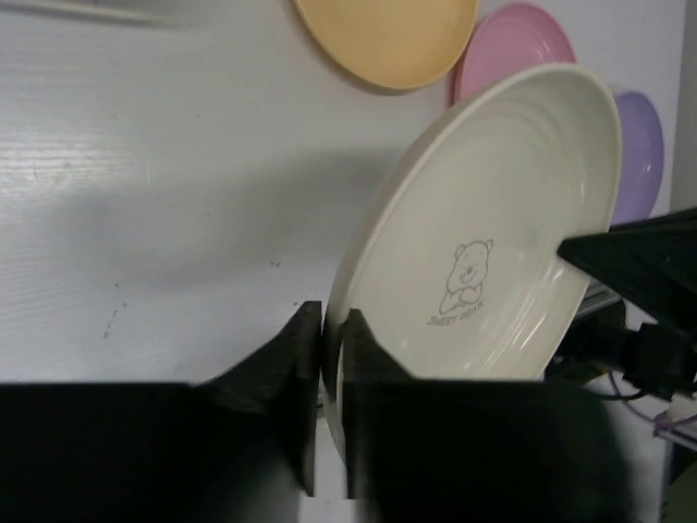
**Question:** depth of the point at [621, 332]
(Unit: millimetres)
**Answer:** The point at [621, 332] sits about 564 millimetres away.

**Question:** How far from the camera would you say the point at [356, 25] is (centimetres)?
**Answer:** Looks like 35.7 centimetres.

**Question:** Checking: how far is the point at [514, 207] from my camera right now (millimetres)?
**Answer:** Its depth is about 210 millimetres.

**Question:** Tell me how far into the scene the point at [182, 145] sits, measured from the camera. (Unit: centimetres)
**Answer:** Around 30.2 centimetres.

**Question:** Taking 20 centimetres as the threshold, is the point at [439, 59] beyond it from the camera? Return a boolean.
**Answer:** true

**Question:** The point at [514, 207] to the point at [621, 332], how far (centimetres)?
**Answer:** I get 46.7 centimetres.

